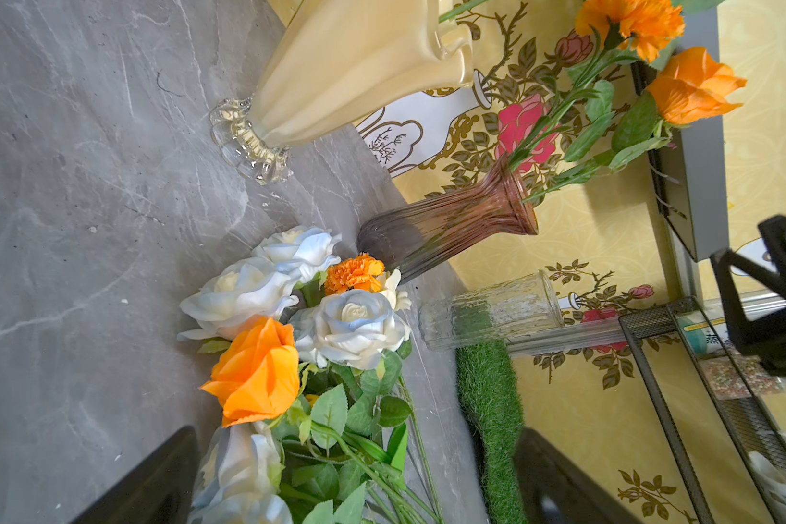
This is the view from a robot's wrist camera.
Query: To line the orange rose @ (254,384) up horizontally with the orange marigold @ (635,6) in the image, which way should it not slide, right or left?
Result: left
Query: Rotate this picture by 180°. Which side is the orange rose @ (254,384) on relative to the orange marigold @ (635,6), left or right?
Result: right
